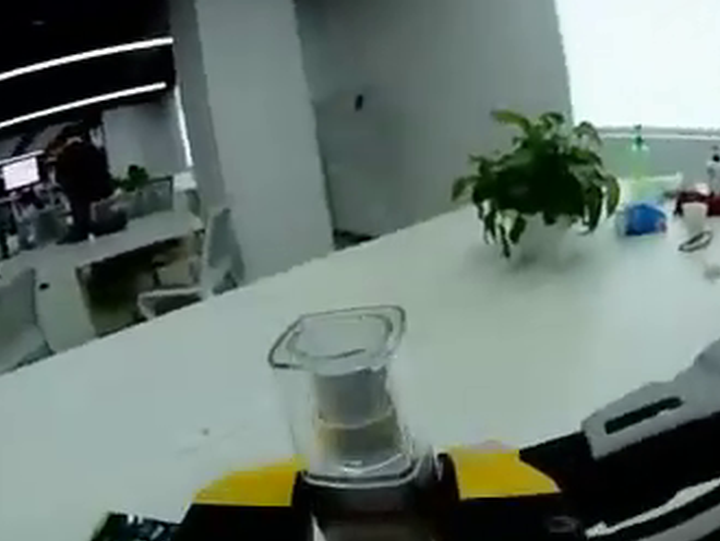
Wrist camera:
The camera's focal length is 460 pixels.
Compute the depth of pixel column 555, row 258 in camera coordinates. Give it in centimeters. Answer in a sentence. The depth of pixel column 555, row 258 is 106.0 cm.
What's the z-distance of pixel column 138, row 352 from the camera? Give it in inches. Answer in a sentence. The camera is separated from pixel column 138, row 352 by 37.3 in.
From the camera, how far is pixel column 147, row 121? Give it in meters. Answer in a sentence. The depth of pixel column 147, row 121 is 5.691 m.
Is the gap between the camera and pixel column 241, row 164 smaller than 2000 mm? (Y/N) N
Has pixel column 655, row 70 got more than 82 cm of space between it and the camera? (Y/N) Y
